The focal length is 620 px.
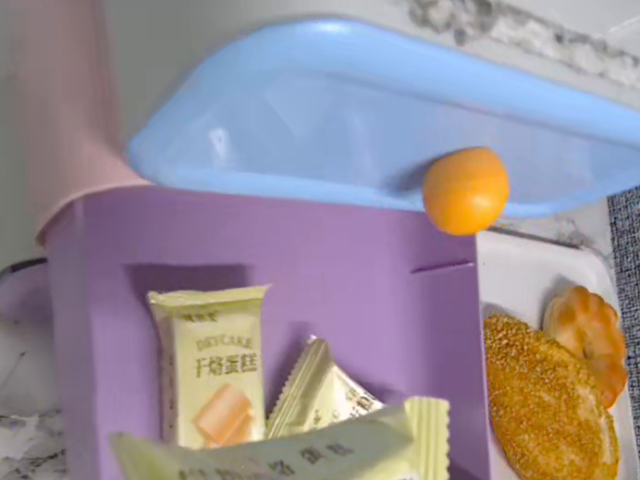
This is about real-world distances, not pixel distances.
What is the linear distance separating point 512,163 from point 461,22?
0.239 feet

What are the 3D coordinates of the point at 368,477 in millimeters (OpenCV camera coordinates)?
(9, 41, 111)

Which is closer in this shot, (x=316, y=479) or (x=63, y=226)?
(x=316, y=479)

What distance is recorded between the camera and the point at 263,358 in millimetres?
248

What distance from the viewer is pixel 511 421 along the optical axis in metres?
0.459

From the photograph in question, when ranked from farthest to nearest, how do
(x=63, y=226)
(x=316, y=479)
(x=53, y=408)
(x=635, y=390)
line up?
(x=635, y=390)
(x=53, y=408)
(x=63, y=226)
(x=316, y=479)

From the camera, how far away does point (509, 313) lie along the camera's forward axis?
528mm

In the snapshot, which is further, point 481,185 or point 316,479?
point 481,185

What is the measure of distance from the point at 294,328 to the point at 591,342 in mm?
389

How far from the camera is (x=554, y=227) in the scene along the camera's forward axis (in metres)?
0.617

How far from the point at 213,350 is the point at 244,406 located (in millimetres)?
24

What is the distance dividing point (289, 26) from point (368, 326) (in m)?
0.193

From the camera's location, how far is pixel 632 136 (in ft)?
0.668

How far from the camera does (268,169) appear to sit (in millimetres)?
171

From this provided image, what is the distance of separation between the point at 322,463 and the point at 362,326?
185mm

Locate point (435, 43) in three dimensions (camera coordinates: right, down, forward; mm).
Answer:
(21, -35, 137)

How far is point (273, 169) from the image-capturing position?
0.563ft

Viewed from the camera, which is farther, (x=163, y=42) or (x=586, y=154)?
(x=586, y=154)

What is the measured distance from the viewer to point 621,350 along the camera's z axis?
23.21 inches

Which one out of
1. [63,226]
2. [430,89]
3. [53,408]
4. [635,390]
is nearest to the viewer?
[430,89]

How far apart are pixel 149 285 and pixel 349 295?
0.343 ft

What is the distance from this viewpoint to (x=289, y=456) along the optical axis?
107 millimetres

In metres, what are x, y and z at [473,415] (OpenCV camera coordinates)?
(0.071, 0.080, 0.299)
